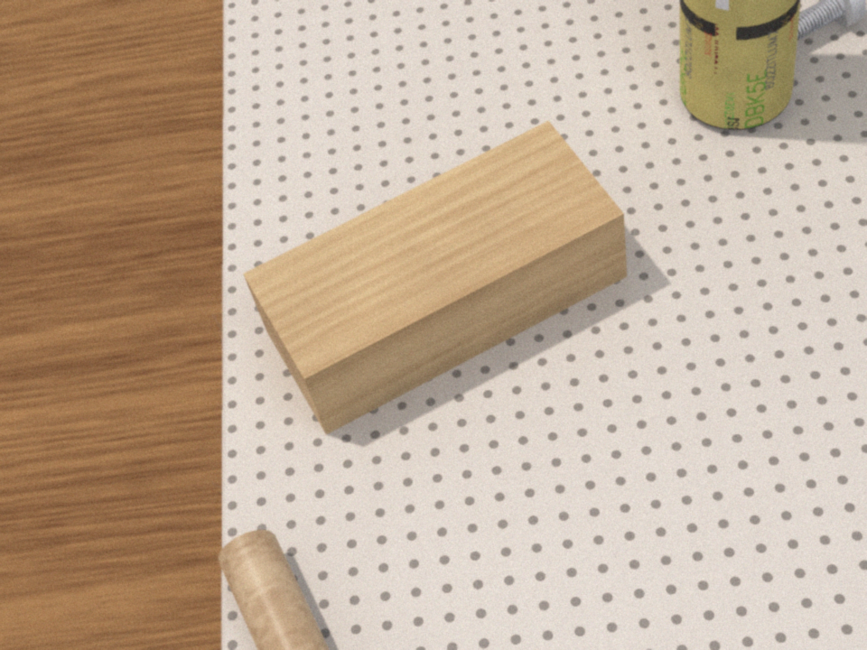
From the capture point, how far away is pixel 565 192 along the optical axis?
0.650m

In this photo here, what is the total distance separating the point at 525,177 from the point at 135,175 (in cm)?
113.8

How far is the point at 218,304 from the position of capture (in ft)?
5.273

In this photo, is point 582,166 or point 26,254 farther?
point 26,254

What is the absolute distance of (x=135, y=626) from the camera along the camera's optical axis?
1.412m

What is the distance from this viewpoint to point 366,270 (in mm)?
641

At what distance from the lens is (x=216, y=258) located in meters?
1.642

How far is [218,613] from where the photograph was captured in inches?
55.43

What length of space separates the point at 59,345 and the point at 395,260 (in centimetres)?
103.7

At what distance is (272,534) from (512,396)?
120 millimetres

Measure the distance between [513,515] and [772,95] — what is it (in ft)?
0.767

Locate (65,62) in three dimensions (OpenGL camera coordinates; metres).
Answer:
(-0.448, 0.319, -1.843)

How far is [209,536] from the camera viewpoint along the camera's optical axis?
4.770 feet

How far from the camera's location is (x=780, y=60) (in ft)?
2.228

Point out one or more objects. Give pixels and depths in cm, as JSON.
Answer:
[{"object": "bolt", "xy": [829, 14], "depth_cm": 72.9}]

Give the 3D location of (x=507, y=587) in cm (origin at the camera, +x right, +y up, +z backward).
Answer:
(2.9, -10.4, -60.2)

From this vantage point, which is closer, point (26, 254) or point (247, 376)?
point (247, 376)
